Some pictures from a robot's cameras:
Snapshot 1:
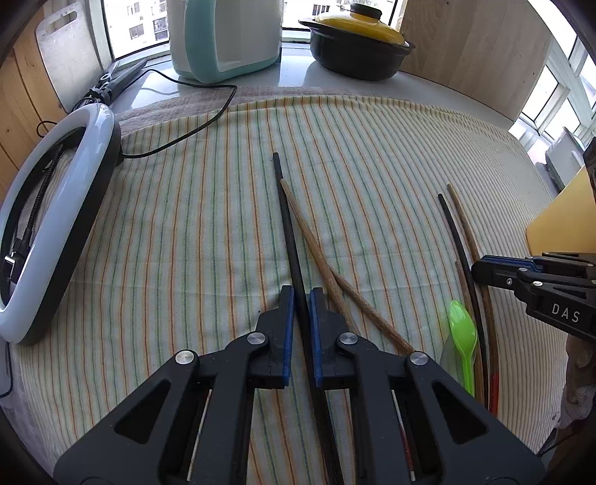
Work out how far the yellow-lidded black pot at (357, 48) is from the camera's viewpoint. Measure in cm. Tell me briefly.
Its depth is about 22.9 cm.
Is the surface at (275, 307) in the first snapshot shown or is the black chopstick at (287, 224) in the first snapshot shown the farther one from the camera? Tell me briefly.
the black chopstick at (287, 224) in the first snapshot shown
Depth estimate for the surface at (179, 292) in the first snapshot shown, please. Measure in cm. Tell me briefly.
Estimated at 11.8 cm.
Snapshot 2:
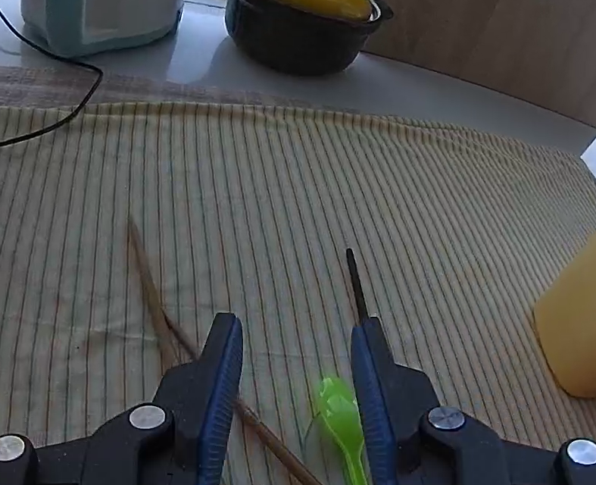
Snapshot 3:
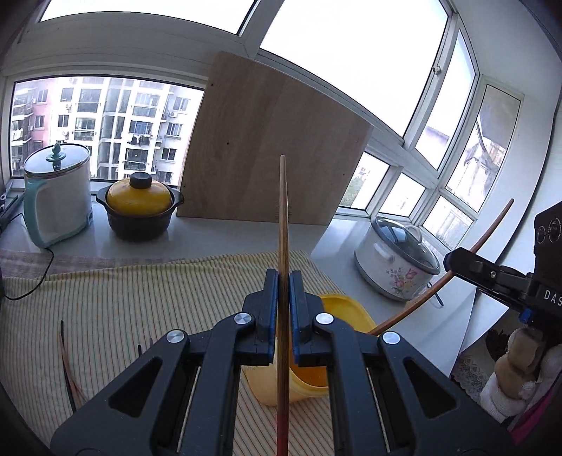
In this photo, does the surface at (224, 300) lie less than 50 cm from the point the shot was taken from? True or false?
True
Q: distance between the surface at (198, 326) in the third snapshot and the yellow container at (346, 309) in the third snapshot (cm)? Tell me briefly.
Close to 22.3 cm.
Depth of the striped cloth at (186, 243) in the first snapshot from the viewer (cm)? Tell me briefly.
13.2 cm, roughly.
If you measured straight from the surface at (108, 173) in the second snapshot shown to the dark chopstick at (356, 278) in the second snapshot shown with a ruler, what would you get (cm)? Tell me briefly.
roughly 17.3 cm
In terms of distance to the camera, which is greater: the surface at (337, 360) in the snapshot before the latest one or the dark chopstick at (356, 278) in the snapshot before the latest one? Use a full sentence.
It's the dark chopstick at (356, 278) in the snapshot before the latest one.
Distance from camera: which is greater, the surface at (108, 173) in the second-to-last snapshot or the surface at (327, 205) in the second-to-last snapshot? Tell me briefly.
Probably the surface at (327, 205) in the second-to-last snapshot.
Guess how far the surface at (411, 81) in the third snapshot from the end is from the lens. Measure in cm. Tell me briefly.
Looks like 32.5 cm.
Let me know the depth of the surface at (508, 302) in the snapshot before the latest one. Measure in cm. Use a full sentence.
The camera is 32.8 cm from the surface at (508, 302) in the snapshot before the latest one.
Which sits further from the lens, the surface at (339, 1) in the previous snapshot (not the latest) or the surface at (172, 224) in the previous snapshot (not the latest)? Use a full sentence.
I'd go with the surface at (339, 1) in the previous snapshot (not the latest).
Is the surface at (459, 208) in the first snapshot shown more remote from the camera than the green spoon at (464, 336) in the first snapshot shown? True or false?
True
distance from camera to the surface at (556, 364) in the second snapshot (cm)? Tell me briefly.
The depth is 28.9 cm.
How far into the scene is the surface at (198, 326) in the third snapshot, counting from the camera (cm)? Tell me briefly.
About 29.0 cm.
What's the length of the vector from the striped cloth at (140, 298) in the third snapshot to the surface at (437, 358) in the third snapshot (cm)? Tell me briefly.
It's about 71.2 cm.
